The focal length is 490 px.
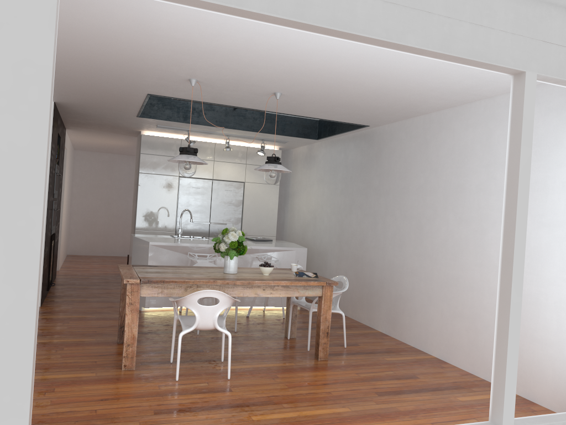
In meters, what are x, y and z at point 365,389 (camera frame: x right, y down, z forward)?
(0.65, 1.39, 3.85)

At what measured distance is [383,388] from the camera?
3907 millimetres

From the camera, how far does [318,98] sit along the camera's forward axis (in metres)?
4.93

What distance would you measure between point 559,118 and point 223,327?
3.08 metres

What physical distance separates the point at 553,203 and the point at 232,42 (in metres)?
2.69

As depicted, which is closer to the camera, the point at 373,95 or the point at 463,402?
the point at 463,402

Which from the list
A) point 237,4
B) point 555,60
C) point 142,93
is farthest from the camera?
point 142,93

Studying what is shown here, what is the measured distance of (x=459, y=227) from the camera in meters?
4.71

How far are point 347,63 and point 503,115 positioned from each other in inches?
61.5

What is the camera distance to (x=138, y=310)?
155 inches

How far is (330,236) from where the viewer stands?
7263mm

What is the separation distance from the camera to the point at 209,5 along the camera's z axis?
2.22m

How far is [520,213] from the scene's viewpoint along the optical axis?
9.43ft

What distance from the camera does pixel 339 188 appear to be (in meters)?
7.08

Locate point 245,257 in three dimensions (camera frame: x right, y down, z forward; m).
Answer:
(-0.50, 0.59, 6.55)

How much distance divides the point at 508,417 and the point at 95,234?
35.4ft

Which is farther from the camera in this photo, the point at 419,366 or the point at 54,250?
the point at 54,250

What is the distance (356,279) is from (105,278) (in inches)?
180

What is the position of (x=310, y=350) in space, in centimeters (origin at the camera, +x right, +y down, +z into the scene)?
(28, 136, 487)

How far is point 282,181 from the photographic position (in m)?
9.26

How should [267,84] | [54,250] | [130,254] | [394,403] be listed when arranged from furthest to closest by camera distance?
1. [54,250]
2. [130,254]
3. [267,84]
4. [394,403]

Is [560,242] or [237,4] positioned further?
[560,242]

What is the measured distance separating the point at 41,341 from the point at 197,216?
153 inches
